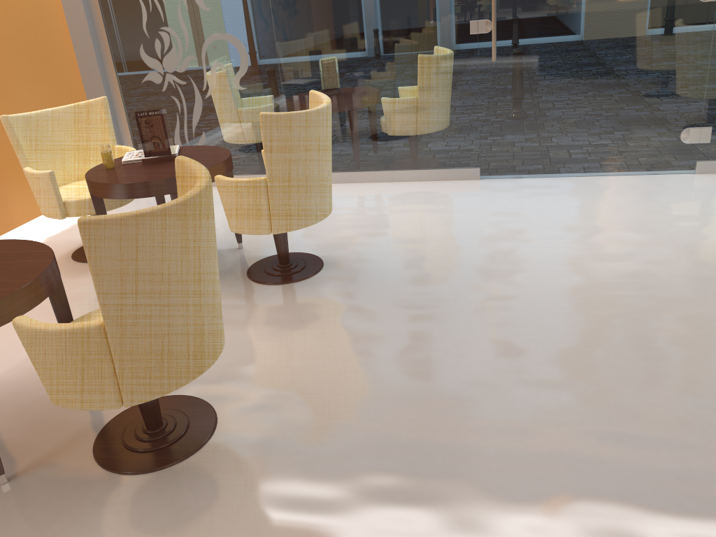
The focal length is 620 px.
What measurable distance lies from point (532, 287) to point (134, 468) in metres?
2.13

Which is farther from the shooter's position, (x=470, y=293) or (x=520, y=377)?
(x=470, y=293)

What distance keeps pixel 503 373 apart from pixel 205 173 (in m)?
1.45

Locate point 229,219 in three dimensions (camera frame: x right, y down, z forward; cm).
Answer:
(-71, -27, 345)

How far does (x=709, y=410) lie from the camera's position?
2.28 m

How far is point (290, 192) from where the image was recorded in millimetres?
3321

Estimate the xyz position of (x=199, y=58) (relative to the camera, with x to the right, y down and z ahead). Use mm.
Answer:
(-1357, -1800, 5312)

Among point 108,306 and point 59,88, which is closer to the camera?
point 108,306

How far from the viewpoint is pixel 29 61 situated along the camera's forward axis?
493cm

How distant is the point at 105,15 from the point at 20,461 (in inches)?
167

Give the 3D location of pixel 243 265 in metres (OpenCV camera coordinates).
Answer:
(-0.73, -0.02, 3.96)

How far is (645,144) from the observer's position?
4810mm

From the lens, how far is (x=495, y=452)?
2178mm

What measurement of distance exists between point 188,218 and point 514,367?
59.2 inches

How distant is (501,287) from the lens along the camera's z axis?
11.0 ft

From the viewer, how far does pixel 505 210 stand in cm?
444

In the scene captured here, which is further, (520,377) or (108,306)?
(520,377)

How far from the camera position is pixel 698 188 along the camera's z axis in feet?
14.8

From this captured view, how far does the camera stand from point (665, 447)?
2.12 meters

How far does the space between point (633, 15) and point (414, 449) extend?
378cm

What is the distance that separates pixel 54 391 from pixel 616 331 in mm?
2320

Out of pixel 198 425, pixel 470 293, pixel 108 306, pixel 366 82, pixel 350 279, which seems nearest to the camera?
pixel 108 306

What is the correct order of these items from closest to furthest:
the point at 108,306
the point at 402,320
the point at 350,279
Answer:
the point at 108,306, the point at 402,320, the point at 350,279
